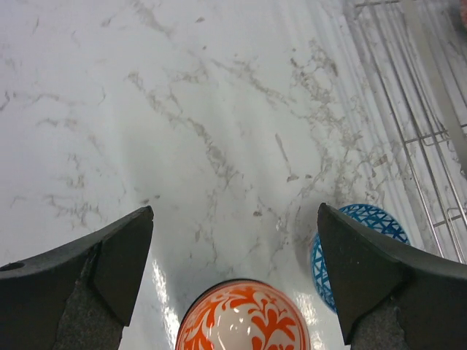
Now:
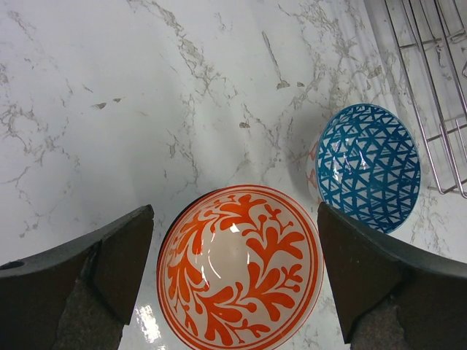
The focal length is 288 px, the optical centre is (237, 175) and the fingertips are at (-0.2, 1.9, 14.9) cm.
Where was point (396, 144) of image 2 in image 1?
[392, 235]
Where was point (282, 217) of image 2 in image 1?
[279, 304]
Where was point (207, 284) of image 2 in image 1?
out of view
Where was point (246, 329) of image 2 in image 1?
out of view
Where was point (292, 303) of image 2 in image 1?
out of view
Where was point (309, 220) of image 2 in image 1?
[298, 312]
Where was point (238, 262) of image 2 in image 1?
[244, 336]
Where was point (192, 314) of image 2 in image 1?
out of view
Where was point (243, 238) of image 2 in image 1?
[249, 316]
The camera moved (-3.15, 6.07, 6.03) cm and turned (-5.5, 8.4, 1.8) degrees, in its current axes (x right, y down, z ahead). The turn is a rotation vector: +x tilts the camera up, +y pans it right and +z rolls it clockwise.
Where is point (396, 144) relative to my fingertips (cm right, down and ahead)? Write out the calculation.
Same point in image 1: (392, 235)
Lens distortion: small
Corrected for the turn = (392, 235) rotated by (5.5, -8.4, -1.8) degrees = (341, 200)
Disparity in y = 200 - 144 = 56 px
Pixels from centre = 200 - 175 = 25 px
Depth = (focal length * move down - pixels from centre * move ahead) / disparity = (288 * 6.07 - 25 * 6.03) / 56 = (1748.16 - 150.75) / 56 = 1597.41 / 56 = 28.5 cm
Right of the camera ~ 15.9 cm
Down from the camera ~ -3.2 cm
From the fingertips = (right, down, depth) - fingertips = (15.9, -3.2, 28.5) - (-0.2, 1.9, 14.9) = (16.1, -5.1, 13.6) cm
Between the fingers? no
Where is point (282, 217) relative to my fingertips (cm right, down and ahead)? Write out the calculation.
Same point in image 1: (279, 304)
Lens distortion: small
Corrected for the turn = (279, 304) rotated by (5.5, -8.4, -1.8) degrees = (239, 270)
Disparity in y = 270 - 217 = 53 px
Pixels from centre = 270 - 175 = 95 px
Depth = (focal length * move down - pixels from centre * move ahead) / disparity = (288 * 6.07 - 95 * 6.03) / 53 = (1748.16 - 572.85) / 53 = 1175.31 / 53 = 22.2 cm
Right of the camera = (x - centre x) * depth / focal length = (282 - 237) * 22.2 / 288 = 3.5 cm
Down from the camera = (y - centre y) * depth / focal length = (217 - 175) * 22.2 / 288 = 3.2 cm
From the fingertips = (right, down, depth) - fingertips = (3.5, 3.2, 22.2) - (-0.2, 1.9, 14.9) = (3.7, 1.3, 7.3) cm
Between the fingers? no
